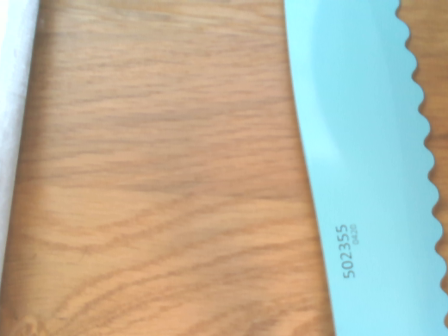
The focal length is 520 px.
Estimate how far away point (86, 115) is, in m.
0.149
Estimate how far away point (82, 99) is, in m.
0.150
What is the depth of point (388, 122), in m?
0.148
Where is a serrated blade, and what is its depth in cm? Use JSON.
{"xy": [370, 172], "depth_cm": 14.6}
